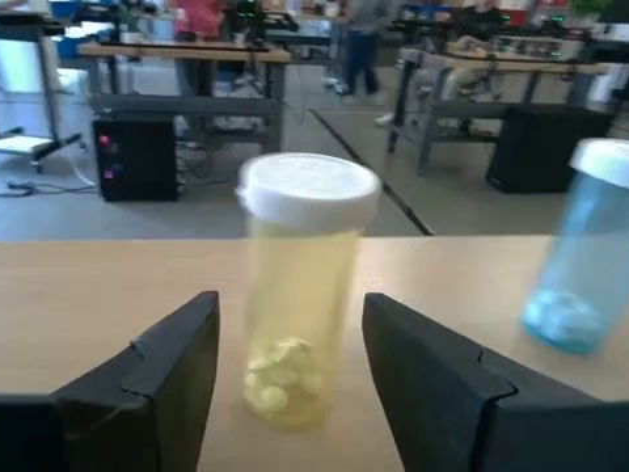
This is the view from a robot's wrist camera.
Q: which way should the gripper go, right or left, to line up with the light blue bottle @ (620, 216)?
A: right
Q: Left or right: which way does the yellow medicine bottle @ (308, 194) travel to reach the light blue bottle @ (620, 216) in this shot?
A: right
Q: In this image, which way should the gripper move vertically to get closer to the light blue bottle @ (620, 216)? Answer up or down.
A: up
